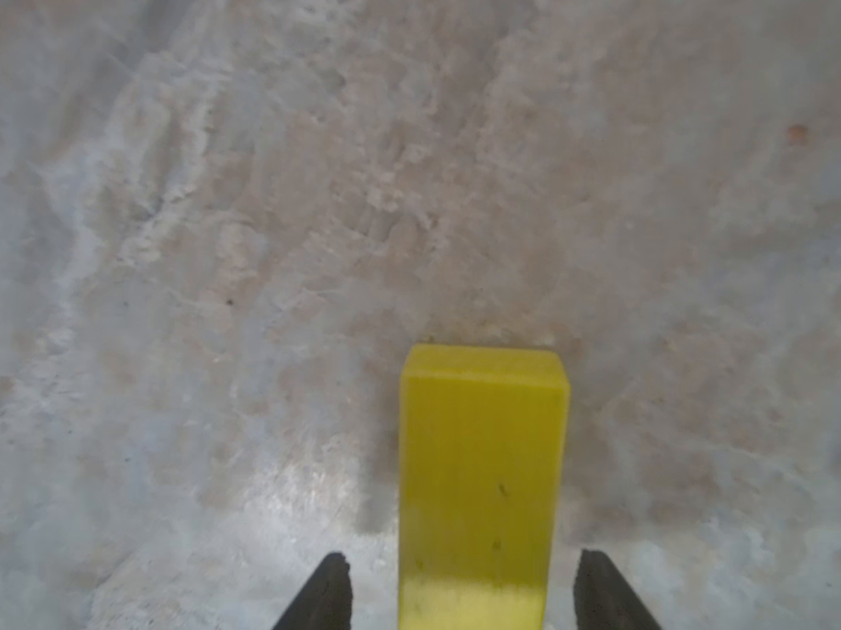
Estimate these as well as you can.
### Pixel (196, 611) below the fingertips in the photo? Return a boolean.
true

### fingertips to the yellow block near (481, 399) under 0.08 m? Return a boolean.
true

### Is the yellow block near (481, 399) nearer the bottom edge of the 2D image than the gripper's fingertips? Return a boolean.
false

